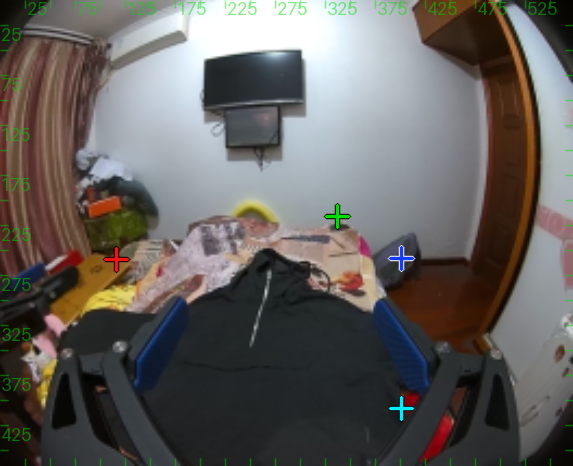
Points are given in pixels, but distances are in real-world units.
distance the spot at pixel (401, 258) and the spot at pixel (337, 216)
22.6 inches

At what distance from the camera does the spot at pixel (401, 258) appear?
54.6 inches

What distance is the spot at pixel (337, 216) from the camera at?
64.3 inches

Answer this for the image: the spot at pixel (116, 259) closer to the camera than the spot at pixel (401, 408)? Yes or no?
no

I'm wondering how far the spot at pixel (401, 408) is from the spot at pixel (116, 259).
45.7 inches

